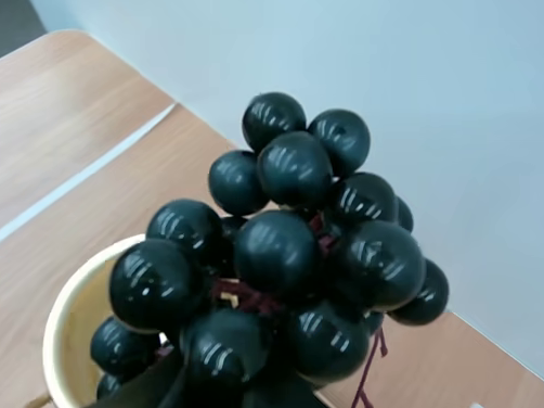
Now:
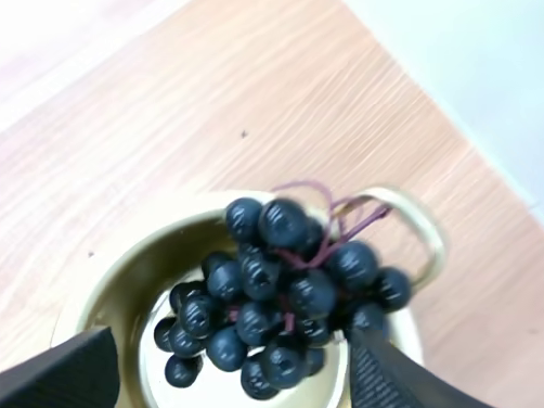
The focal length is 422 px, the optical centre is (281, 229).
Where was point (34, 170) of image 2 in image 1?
[30, 254]
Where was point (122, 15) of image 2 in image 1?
[87, 160]
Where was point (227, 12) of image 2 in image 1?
[151, 150]
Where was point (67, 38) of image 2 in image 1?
[52, 176]
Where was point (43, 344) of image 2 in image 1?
[35, 363]
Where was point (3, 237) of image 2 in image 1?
[8, 297]
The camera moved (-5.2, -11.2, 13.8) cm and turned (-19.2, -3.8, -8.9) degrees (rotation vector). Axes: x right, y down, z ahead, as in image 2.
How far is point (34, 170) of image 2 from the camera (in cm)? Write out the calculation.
Same point in image 1: (30, 254)
Lens distortion: small
Corrected for the turn = (30, 254) rotated by (19.2, 3.8, 8.9) degrees = (65, 73)
Shift in y = 73 - 170 = -97 px
Pixels from centre = 73 - 229 = -156 px
Depth = (focal length * move down - pixels from centre * move ahead) / shift = (422 * (-11.2) - (-156) * 13.8) / (-97) = (-4726.4 - (-2152.8)) / (-97) = -2573.6 / (-97) = 26.5 cm
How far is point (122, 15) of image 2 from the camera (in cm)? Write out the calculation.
Same point in image 1: (87, 160)
Lens distortion: small
Corrected for the turn = (87, 160) rotated by (19.2, 3.8, 8.9) degrees = (123, -27)
Shift in y = -27 - 15 = -42 px
Pixels from centre = -27 - 229 = -256 px
Depth = (focal length * move down - pixels from centre * move ahead) / shift = (422 * (-11.2) - (-256) * 13.8) / (-42) = (-4726.4 - (-3532.8)) / (-42) = -1193.6 / (-42) = 28.4 cm
